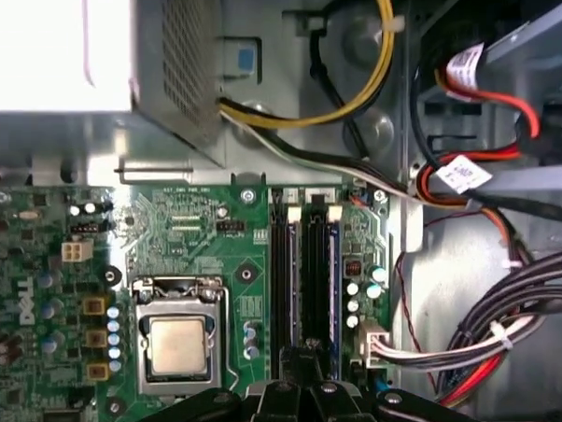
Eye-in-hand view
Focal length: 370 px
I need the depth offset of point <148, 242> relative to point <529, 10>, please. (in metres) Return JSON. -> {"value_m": 0.076}
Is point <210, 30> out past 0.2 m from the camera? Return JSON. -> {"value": false}
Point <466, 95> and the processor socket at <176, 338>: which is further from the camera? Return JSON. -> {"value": "processor socket at <176, 338>"}
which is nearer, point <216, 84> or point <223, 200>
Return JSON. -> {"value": "point <216, 84>"}
